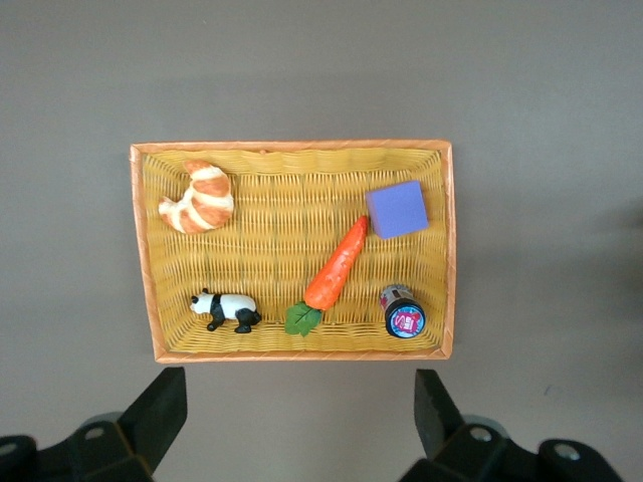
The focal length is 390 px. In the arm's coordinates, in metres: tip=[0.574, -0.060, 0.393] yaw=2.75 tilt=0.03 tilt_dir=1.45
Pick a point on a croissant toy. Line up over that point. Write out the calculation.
Croissant toy: at (206, 206)
Going straight down, the gripper lands at: (315, 256)
Error right in the image ≈ -0.136 m
Error up in the image ≈ 0.075 m
Image right, in the arm's axes = (cos(yaw), sin(yaw)) = (cos(2.75), sin(2.75)) = (-0.924, 0.382)
Image up, in the arm's axes = (-sin(yaw), cos(yaw)) = (-0.382, -0.924)
Move = error right × image right + error up × image up = -0.136 × (-0.924, 0.382) + 0.075 × (-0.382, -0.924) = (0.097, -0.121) m
New position = tip + move = (0.574, -0.060) + (0.097, -0.121) = (0.671, -0.181) m
Distance to move = √(0.097² + (-0.121)²) = 0.155 m
Lined up before moving (within 0.02 m)? 0.155 ≥ 0.02, so no
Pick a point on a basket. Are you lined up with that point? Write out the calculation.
Basket: at (297, 191)
Going straight down, the gripper lands at: (315, 256)
Error right in the image ≈ -0.022 m
Error up in the image ≈ 0.093 m
Image right, in the arm's axes = (cos(yaw), sin(yaw)) = (cos(2.75), sin(2.75)) = (-0.924, 0.382)
Image up, in the arm's axes = (-sin(yaw), cos(yaw)) = (-0.382, -0.924)
Move = error right × image right + error up × image up = -0.022 × (-0.924, 0.382) + 0.093 × (-0.382, -0.924) = (-0.015, -0.094) m
New position = tip + move = (0.574, -0.060) + (-0.015, -0.094) = (0.559, -0.154) m
Distance to move = √((-0.015)² + (-0.094)²) = 0.095 m
Lined up (within 0.02 m)? 0.095 ≥ 0.02, so no
